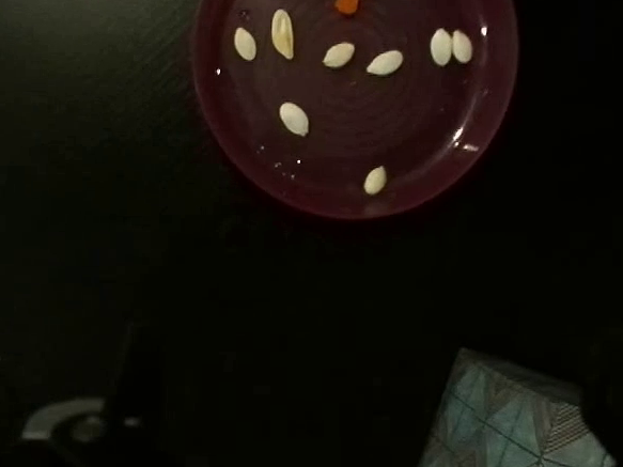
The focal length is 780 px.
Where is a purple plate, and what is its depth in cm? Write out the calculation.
Location: (411, 121)
Edge pixels: (191, 54), (516, 54)
Apparent span = 516 - 191 = 325 px
True span ~ 18.9 cm
Distance = focal length * true span / apparent span = 780 * 18.9 / 325 = 45.4 cm
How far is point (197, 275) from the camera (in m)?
0.474
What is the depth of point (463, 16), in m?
0.465
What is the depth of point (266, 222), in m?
0.474
